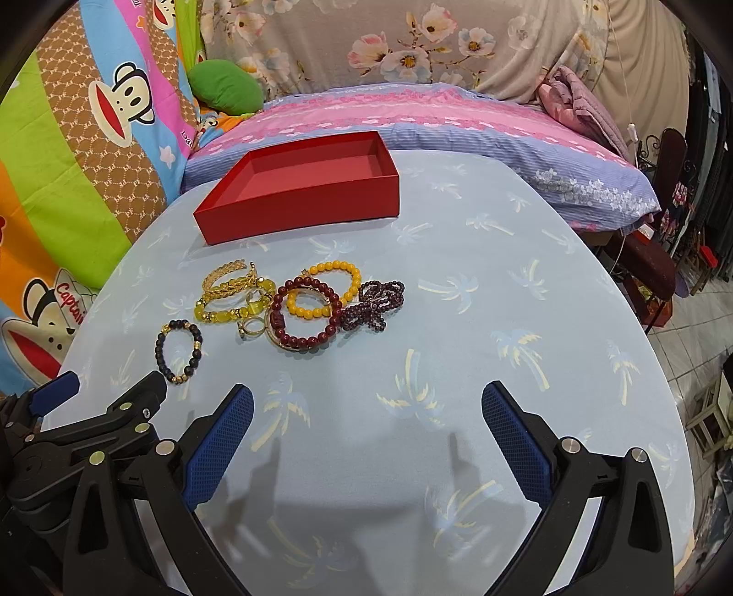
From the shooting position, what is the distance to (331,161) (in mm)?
453

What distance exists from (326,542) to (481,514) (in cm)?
8.6

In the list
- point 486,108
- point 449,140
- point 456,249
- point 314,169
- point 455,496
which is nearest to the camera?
point 455,496

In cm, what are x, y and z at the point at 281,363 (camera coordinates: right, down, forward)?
(-6.2, 3.9, 19.6)

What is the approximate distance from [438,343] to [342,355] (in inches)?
2.69

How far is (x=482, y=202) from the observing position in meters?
0.33

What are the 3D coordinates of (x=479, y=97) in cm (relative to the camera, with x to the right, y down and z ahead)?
(48.5, -91.1, 90.9)

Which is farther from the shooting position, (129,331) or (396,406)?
(129,331)

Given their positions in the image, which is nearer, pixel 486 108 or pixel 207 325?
pixel 207 325

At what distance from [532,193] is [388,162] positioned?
0.725 ft

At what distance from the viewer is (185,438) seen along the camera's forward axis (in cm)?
7.0

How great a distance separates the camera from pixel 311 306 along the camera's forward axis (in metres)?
0.23

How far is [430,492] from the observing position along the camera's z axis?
5.16 inches

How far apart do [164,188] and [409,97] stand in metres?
0.88

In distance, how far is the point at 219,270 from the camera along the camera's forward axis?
0.874 feet

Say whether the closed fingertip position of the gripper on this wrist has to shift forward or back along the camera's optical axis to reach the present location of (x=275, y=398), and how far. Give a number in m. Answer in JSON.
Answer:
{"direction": "forward", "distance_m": 0.048}

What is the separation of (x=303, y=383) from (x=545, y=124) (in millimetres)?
1077

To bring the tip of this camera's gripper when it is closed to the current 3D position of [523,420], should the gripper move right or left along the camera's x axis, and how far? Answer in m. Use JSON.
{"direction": "right", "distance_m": 0.051}

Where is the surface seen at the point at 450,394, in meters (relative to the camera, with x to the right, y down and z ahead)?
(0.053, 0.055, 0.170)

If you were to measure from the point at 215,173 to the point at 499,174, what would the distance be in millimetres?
582

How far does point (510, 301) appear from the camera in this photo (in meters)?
0.22

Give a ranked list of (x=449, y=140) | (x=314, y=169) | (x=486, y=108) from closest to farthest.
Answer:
(x=314, y=169) < (x=449, y=140) < (x=486, y=108)

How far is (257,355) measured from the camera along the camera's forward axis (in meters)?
0.20

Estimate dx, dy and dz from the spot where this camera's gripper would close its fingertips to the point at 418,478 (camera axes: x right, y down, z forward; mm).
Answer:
(27, 59, 8)

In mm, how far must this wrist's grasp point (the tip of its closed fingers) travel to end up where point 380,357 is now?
65

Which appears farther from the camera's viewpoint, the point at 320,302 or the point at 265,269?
the point at 265,269

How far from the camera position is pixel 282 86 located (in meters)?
0.96
